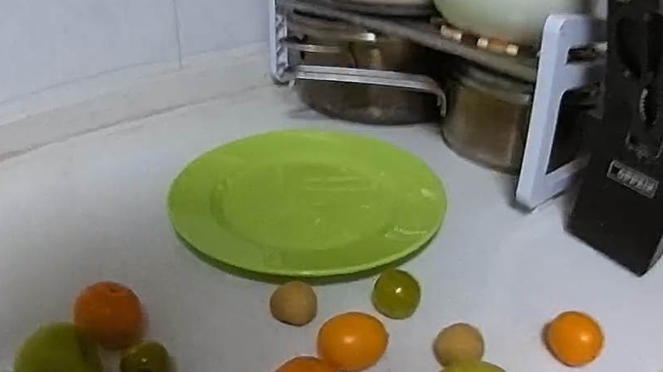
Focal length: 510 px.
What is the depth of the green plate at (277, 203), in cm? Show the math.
Real size: about 21.7 cm
Opposite edges: (168, 204), (445, 204)
Apparent size = 445 - 168 = 277 px
Depth = focal length * real size / apparent size = 510 * 21.7 / 277 = 40.0 cm
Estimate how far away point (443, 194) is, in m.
0.389
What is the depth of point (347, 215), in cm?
39.7
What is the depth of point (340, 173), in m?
0.455
